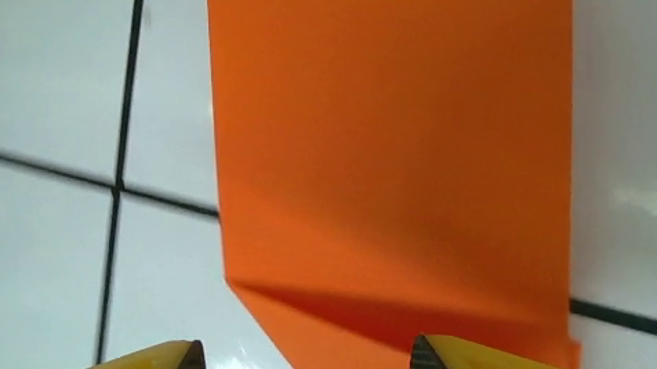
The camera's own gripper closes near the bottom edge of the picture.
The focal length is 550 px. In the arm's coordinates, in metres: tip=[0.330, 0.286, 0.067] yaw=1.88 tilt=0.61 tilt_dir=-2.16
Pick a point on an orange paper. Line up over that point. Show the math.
Orange paper: pixel (394, 90)
Spot straight below the gripper: (376, 306)
Error right in the image ≈ 0.008 m
Error up in the image ≈ 0.051 m
Image right, in the arm's axes = (cos(yaw), sin(yaw)) = (cos(1.88), sin(1.88)) = (-0.304, 0.953)
Image up, in the arm's axes = (-sin(yaw), cos(yaw)) = (-0.953, -0.304)
Move = error right × image right + error up × image up = 0.008 × (-0.304, 0.953) + 0.051 × (-0.953, -0.304) = (-0.051, -0.008) m
New position = tip + move = (0.330, 0.286) + (-0.051, -0.008) = (0.279, 0.278) m
Distance to move = √((-0.051)² + (-0.008)²) = 0.052 m
Lined up already (within 0.02 m)? 0.052 ≥ 0.02, so no
